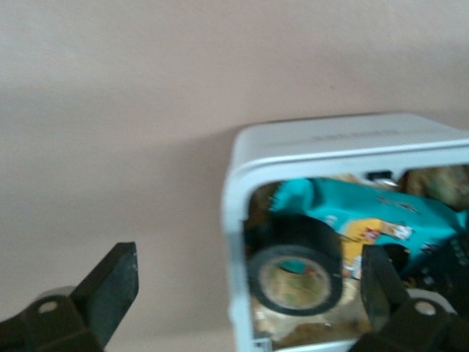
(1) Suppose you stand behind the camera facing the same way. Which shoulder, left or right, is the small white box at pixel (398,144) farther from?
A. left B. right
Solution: A. left
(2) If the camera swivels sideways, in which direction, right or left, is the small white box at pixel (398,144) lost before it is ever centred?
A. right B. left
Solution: B. left
